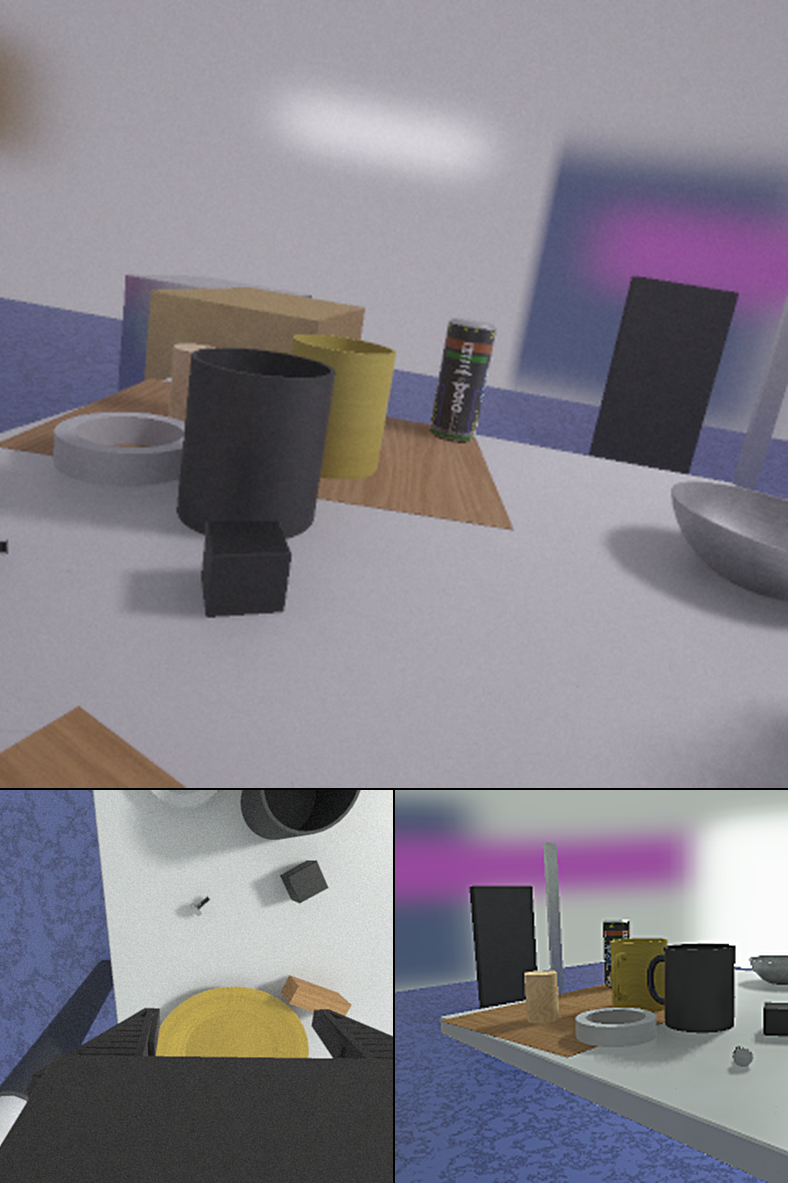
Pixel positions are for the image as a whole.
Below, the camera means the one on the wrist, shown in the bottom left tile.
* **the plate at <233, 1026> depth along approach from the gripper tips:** 29.1 cm
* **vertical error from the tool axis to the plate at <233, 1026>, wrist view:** down 19.4 cm
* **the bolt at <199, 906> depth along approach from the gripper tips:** 29.1 cm
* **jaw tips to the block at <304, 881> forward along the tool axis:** 27.2 cm
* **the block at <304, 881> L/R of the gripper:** right
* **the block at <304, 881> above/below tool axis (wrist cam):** up 2.5 cm
